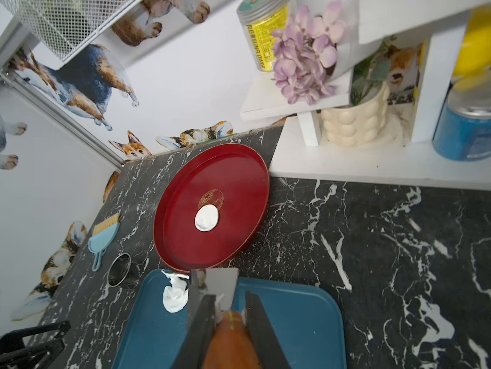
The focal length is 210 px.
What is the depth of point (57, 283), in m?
0.69
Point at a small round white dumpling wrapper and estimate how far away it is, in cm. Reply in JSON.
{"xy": [208, 214], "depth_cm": 47.4}
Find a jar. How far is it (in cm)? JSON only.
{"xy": [263, 16], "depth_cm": 28.7}
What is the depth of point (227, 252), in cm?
39.8
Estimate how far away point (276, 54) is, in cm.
23.4
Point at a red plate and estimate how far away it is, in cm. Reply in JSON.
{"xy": [224, 177], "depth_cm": 51.7}
